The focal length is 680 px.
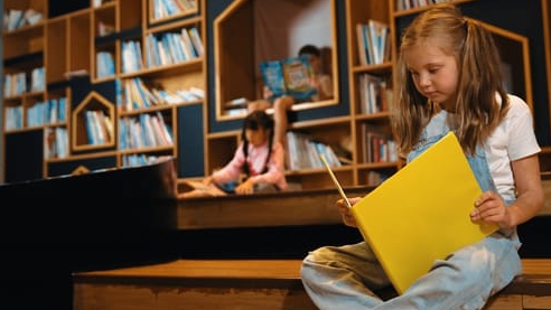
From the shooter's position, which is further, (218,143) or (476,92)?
(218,143)

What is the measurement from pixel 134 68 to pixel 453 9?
417 centimetres

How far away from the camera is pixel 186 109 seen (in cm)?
520

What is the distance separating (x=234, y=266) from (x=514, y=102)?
1.29 metres

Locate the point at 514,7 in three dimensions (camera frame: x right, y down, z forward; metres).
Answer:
(1.34, -0.83, 3.81)

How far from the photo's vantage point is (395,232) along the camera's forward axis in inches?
63.3

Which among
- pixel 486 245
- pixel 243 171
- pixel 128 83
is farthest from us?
pixel 128 83

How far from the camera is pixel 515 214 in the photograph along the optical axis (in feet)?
5.23

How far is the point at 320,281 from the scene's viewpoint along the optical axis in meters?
1.77

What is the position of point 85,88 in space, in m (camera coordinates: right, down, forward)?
(-1.64, -0.57, 5.92)

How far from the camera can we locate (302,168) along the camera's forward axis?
4622 millimetres

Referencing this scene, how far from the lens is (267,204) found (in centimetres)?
289

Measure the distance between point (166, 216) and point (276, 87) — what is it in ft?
6.54

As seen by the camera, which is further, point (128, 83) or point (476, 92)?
point (128, 83)

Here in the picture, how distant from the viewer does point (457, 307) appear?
157cm

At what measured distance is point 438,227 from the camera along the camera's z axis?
1.63 metres

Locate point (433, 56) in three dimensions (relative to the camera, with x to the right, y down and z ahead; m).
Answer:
(0.39, -0.24, 1.66)

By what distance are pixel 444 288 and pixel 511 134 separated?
0.42 meters

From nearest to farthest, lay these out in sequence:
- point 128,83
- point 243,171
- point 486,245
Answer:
point 486,245 < point 243,171 < point 128,83

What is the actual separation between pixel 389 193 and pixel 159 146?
12.9 feet

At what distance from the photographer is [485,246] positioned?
162cm

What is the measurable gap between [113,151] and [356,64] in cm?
231

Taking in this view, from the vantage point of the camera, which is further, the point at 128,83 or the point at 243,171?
the point at 128,83
